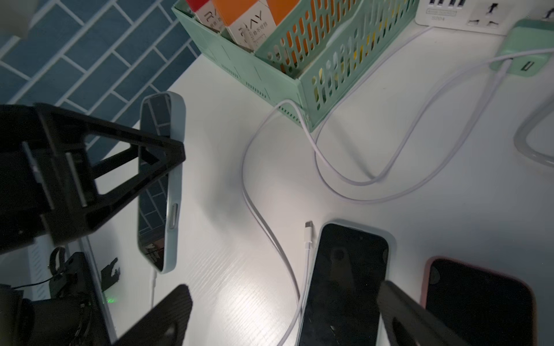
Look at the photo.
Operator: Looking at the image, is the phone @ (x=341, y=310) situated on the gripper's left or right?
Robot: Right
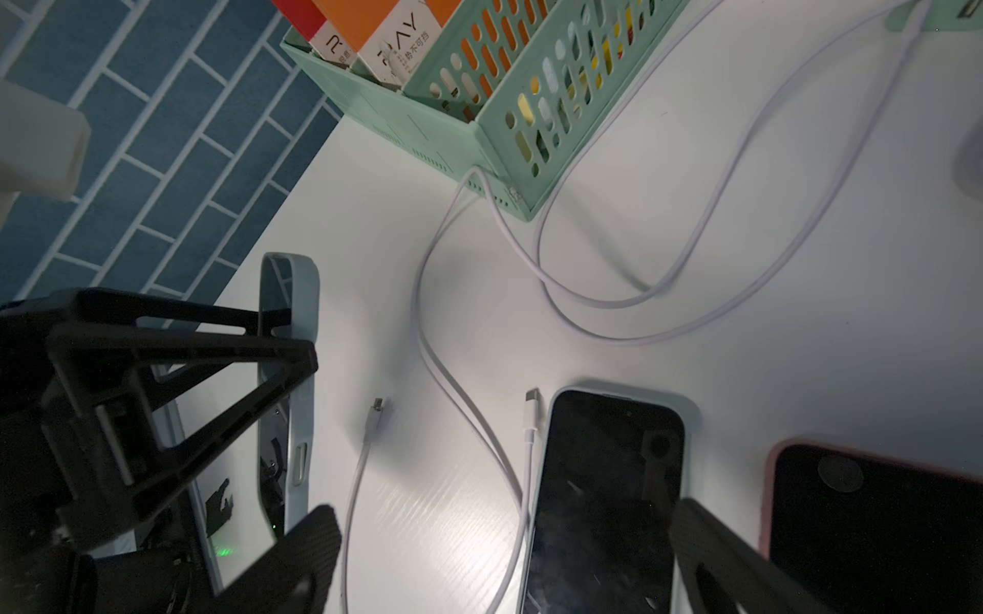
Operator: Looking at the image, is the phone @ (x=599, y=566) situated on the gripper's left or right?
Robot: Right
